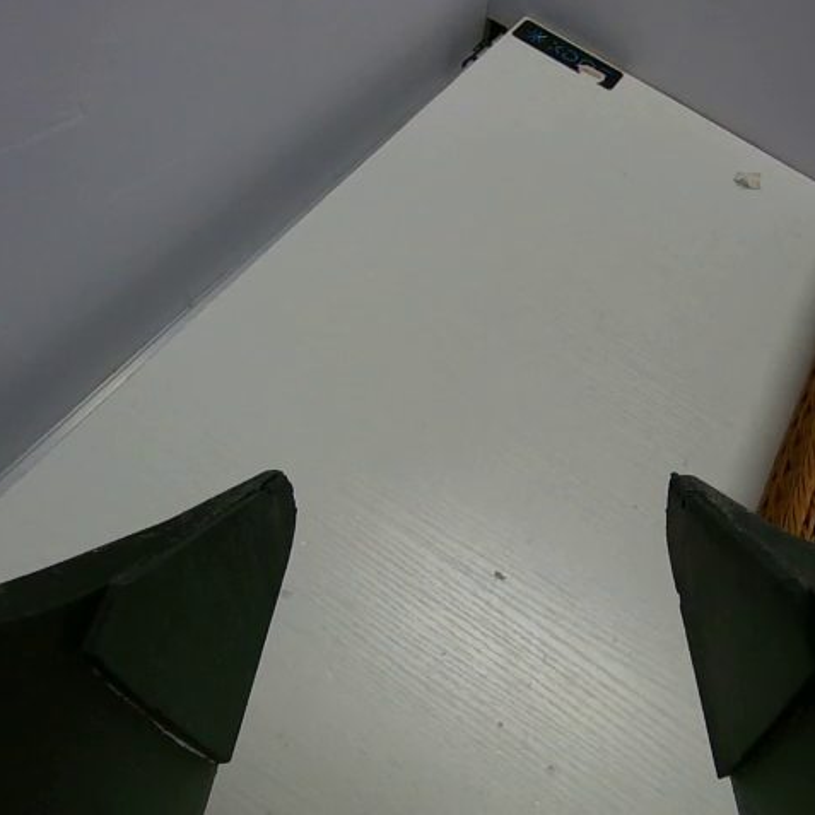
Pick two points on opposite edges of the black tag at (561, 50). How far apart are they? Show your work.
True size ~ 10.8 cm
Edge pixels: (518, 26), (615, 81)
Apparent size = sqrt((615 - 518)**2 + (81 - 26)**2) = 112 px
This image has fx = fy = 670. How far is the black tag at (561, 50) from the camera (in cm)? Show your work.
Distance = focal length * true size / apparent size = 670 * 10.8 / 112 = 64.6 cm
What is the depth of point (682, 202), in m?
0.576
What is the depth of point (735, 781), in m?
0.104
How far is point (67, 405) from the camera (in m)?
0.420
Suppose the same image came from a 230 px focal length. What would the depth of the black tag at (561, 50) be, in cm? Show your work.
Distance = focal length * true size / apparent size = 230 * 10.8 / 112 = 22.2 cm
